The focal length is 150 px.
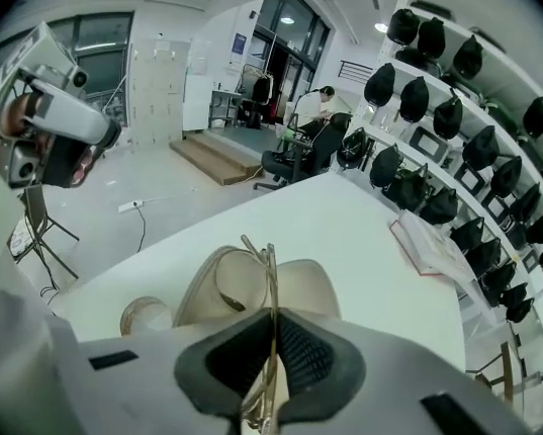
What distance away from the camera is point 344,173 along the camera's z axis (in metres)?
0.957

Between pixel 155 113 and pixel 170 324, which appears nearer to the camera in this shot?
pixel 170 324

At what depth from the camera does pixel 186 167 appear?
1.796 meters

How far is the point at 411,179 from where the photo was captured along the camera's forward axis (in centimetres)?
61.3

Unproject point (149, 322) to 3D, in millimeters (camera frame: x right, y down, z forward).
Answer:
(-140, 115, 123)

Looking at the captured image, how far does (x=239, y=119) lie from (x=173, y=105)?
5.334ft

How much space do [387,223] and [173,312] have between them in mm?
552

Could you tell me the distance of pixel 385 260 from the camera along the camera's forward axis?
0.272 metres

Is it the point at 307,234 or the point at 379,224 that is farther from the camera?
the point at 379,224

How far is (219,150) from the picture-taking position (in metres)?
2.035

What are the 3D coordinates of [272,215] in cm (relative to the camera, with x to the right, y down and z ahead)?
(0.2, -0.3, 29.0)

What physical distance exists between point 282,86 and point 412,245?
513.5 cm

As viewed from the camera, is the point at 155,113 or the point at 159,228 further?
the point at 155,113

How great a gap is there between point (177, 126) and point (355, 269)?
3.017 m

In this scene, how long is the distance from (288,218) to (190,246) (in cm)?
18.2

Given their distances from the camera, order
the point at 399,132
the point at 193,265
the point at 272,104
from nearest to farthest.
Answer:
the point at 193,265
the point at 399,132
the point at 272,104

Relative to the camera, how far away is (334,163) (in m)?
0.927

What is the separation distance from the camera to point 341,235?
0.300m

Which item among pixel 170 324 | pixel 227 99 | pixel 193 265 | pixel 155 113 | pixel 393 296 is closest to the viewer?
pixel 170 324

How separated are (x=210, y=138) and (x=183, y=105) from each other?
2.352ft

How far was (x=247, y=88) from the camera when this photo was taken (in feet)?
9.717

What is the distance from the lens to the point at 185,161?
1920 mm

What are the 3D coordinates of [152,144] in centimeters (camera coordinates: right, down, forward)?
(-191.3, -120.1, 199.4)
